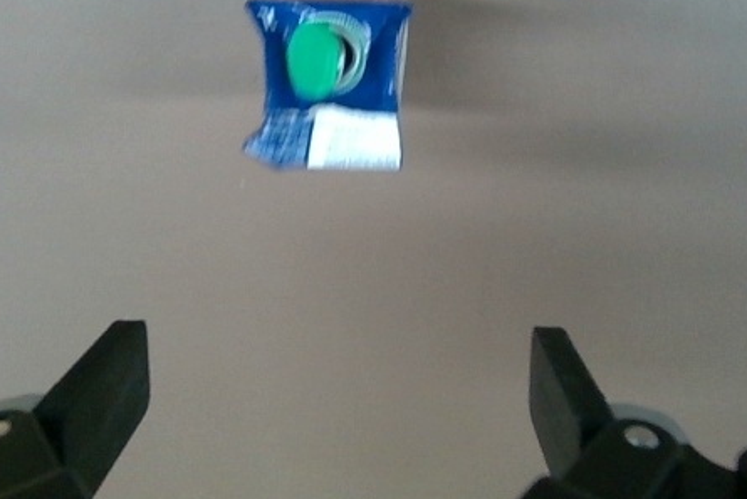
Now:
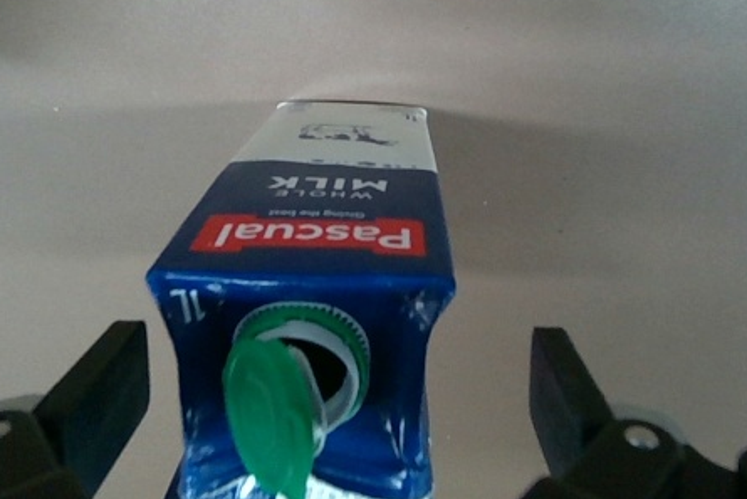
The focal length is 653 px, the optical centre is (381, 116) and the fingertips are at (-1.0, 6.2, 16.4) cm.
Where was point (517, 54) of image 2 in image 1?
out of view
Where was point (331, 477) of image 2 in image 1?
[346, 103]
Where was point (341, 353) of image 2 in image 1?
[354, 44]
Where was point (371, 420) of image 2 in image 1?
[367, 82]
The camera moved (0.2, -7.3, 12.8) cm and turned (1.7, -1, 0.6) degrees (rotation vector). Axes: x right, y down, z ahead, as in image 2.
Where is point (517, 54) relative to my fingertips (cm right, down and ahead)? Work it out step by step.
Match in image 1: out of view, so can't triangulate
Estimated depth ≈ 31.7 cm
Right of the camera = (x - centre x) · depth / focal length = (517 - 381) · 31.7 / 653 = 6.6 cm
Down from the camera = (y - centre y) · depth / focal length = (54 - 116) · 31.7 / 653 = -3.0 cm
Offset = (right, down, depth) - fingertips = (6.6, -3.0, 31.7) - (-1.0, 6.2, 16.4) = (7.6, -9.2, 15.3) cm
Would the fingertips close on that exact spot? no
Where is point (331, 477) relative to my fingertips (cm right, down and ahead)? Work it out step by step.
Match in image 1: (346, 103)
Lens distortion: small
Without the rotation = (346, 103) rotated by (-1.7, 1, -0.6) degrees = (357, 123)
Disparity in y = 123 - 477 = -354 px
Pixels from centre = 123 - 116 = 7 px
Depth = (focal length · move down - pixels from centre · move ahead) / disparity = (653 · (-7.3) - 7 · 12.8) / (-354) = (-4766.9 - 89.6) / (-354) = -4856.5 / (-354) = 13.7 cm
Right of the camera = (x - centre x) · depth / focal length = (331 - 381) · 13.7 / 653 = -1.0 cm
Down from the camera = (y - centre y) · depth / focal length = (477 - 116) · 13.7 / 653 = 7.6 cm
Offset = (right, down, depth) - fingertips = (-1.0, 7.6, 13.7) - (-1.0, 6.2, 16.4) = (0.0, 1.4, -2.7) cm
Would the fingertips close on that exact spot? maybe
